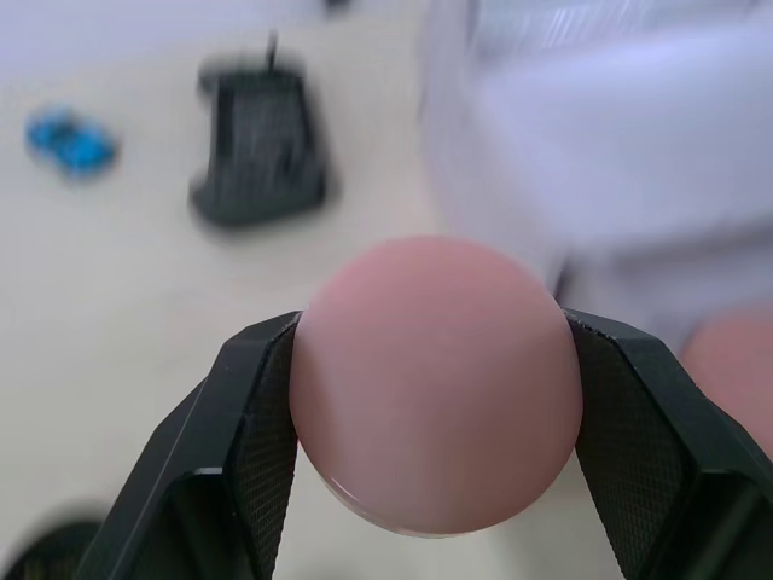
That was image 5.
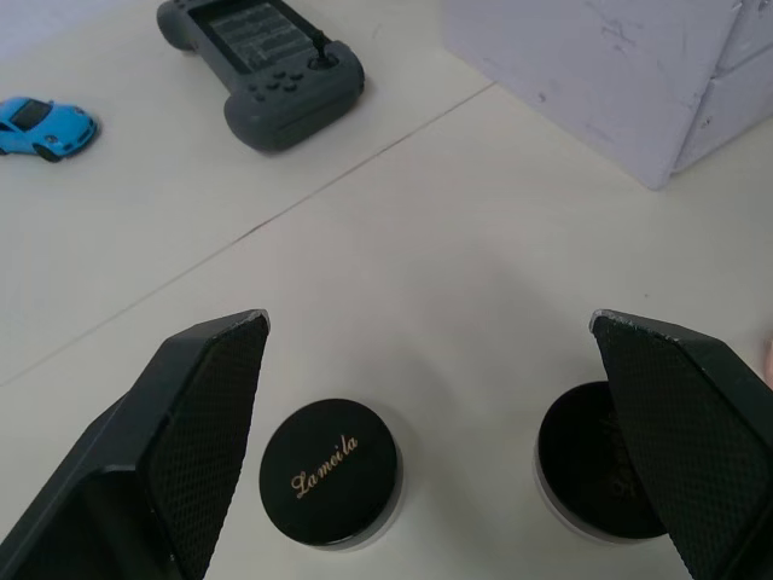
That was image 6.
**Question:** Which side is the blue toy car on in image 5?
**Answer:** Left.

